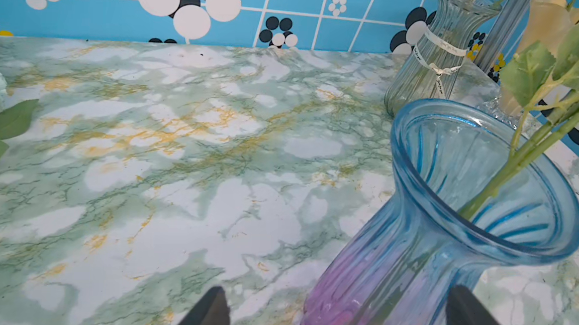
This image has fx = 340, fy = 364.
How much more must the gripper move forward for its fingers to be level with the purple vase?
0.071m.
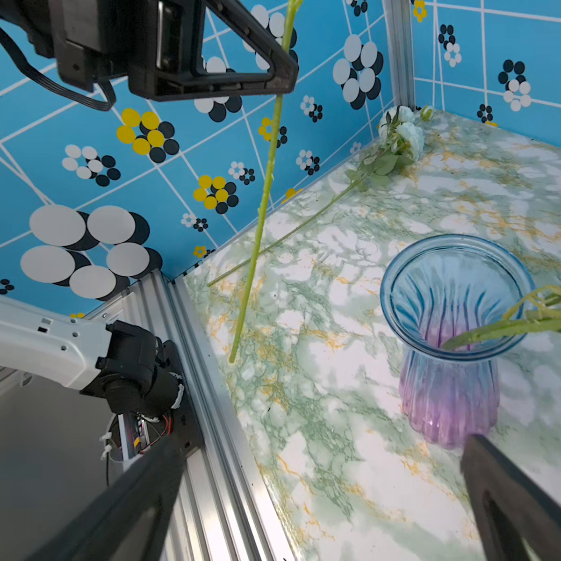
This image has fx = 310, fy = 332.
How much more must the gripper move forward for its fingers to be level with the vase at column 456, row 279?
0.164m.
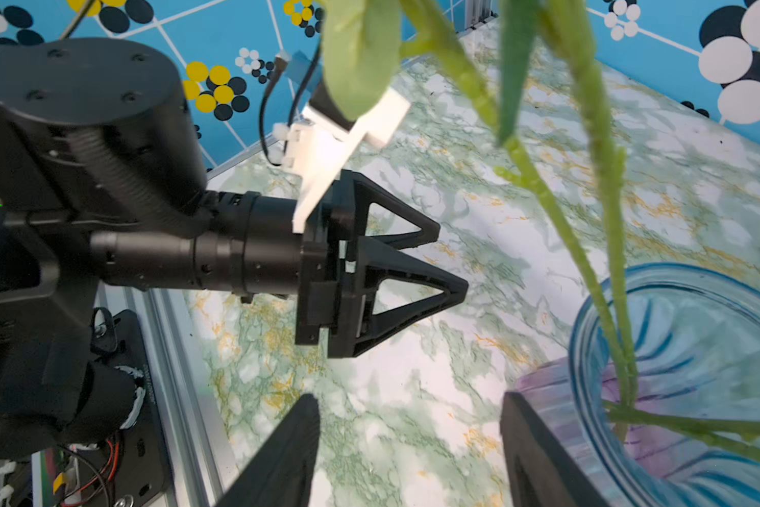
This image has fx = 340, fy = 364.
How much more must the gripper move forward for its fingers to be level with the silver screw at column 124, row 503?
0.100m.
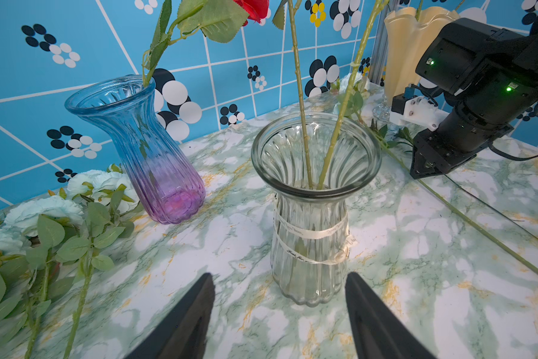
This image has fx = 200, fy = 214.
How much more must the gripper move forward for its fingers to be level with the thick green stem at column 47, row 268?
0.151m.
